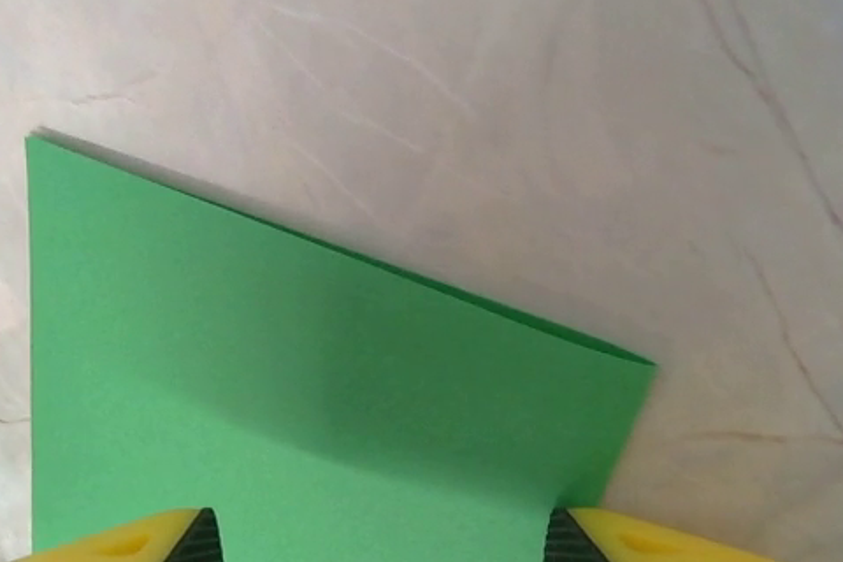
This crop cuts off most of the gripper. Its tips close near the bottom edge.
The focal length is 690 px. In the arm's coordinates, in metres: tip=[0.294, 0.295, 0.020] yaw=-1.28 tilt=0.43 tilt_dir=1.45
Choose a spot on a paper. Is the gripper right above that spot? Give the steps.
Paper: pixel (331, 406)
Going straight down, the gripper lands at: (408, 504)
Error right in the image ≈ -0.012 m
Error up in the image ≈ 0.014 m
Image right, in the arm's axes = (cos(yaw), sin(yaw)) = (cos(-1.28), sin(-1.28)) = (0.287, -0.958)
Image up, in the arm's axes = (-sin(yaw), cos(yaw)) = (0.958, 0.287)
Move = error right · image right + error up · image up = -0.012 · (0.287, -0.958) + 0.014 · (0.958, 0.287) = (0.010, 0.016) m
Goal = tip + move = (0.294, 0.295) + (0.010, 0.016) = (0.304, 0.311) m
Length of the move = √(0.010² + 0.016²) = 0.019 m
Lined up (within 0.02 m)? 0.019 < 0.02, so yes
